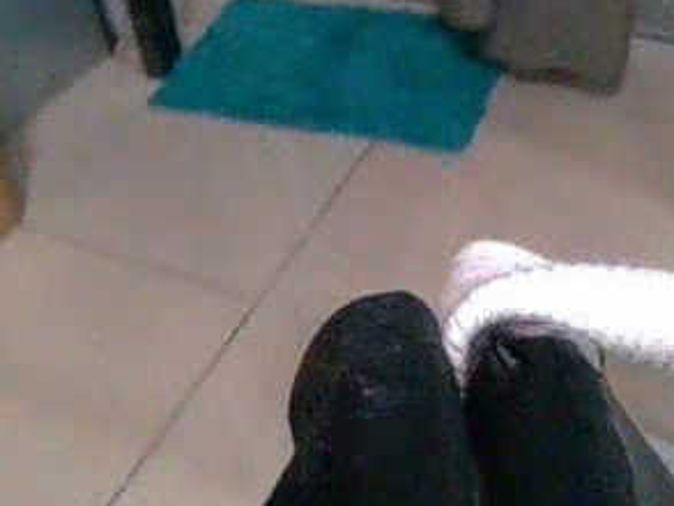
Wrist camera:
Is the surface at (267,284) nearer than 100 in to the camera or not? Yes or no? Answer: yes
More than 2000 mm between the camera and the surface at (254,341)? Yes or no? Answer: no
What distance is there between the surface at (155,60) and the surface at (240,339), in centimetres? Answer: 52.6
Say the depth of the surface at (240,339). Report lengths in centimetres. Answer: 104.4
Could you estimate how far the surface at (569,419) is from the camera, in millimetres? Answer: 68
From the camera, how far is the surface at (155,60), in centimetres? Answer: 137.4
